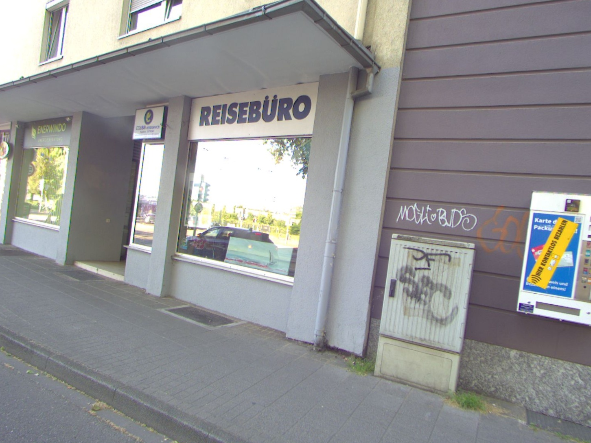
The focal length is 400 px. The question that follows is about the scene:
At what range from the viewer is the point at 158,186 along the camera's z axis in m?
7.02

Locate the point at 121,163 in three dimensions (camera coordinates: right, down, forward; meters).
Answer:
(-3.99, -1.28, 9.25)

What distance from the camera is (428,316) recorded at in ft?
12.3

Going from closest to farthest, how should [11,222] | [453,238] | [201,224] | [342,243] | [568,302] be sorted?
[568,302] → [453,238] → [342,243] → [201,224] → [11,222]

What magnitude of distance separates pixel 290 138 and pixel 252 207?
521cm

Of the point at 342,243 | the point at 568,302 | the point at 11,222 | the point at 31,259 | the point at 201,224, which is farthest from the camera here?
the point at 11,222

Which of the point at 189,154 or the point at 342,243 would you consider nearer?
the point at 342,243

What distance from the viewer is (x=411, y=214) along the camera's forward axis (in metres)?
4.24

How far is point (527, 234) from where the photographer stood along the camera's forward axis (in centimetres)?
375

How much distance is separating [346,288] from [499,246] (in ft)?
5.19

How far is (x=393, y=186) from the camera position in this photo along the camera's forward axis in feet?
14.3

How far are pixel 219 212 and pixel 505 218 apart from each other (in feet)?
20.7

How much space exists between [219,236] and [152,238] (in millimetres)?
2016

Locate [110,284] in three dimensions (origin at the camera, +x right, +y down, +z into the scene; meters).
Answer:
(-3.29, 1.09, 7.10)

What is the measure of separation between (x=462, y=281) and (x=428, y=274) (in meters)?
0.30

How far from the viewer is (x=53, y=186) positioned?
10.6m

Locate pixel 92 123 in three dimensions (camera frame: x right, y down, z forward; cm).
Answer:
(-434, -202, 865)

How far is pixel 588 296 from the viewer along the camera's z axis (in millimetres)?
3258

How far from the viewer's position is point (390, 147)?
4.34 meters

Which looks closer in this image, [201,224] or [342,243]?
[342,243]

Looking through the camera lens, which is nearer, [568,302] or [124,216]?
[568,302]

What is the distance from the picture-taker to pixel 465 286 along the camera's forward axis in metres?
3.65

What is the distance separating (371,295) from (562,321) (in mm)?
1704
